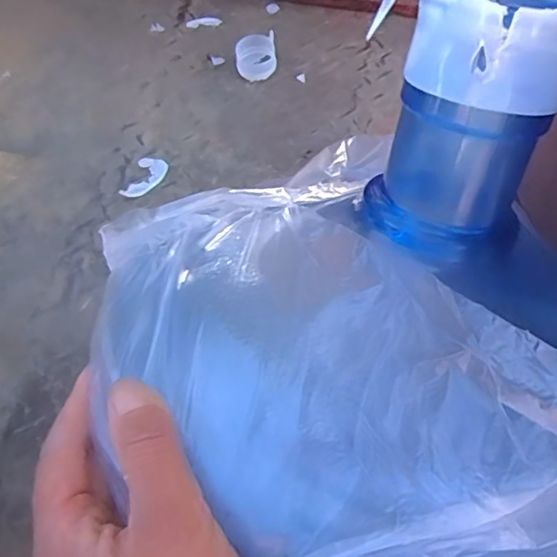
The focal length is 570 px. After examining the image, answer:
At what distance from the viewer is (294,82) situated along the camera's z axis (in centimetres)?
82.1

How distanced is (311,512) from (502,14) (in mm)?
155

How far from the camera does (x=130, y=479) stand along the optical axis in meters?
0.17

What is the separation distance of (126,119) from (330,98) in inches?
11.17

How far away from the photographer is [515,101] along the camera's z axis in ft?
0.60

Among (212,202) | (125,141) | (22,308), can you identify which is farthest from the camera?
(125,141)

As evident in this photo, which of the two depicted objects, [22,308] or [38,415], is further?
[22,308]

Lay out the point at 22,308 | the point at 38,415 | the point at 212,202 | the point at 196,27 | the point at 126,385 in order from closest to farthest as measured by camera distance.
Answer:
the point at 126,385, the point at 212,202, the point at 38,415, the point at 22,308, the point at 196,27

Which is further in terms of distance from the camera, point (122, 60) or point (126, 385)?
point (122, 60)

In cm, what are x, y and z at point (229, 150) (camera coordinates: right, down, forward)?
(-6.6, -17.2, 76.7)

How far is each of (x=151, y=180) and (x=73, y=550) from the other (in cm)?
61.2

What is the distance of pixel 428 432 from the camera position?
154 millimetres

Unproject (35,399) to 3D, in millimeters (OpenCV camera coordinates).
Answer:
(-257, 128, 608)

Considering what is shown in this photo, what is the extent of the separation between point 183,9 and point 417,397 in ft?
2.86

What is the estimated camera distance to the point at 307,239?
226mm

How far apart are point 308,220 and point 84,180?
577 mm

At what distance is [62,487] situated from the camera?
0.625ft

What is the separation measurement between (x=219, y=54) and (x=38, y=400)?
54.9 cm

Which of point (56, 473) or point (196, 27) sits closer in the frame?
point (56, 473)

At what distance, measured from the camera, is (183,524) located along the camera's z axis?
0.530 feet

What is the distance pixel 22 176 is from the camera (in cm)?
74.8

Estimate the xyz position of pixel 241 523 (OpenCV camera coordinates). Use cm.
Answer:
(-1.1, 7.3, 17.1)

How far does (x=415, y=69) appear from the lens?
19.8 cm
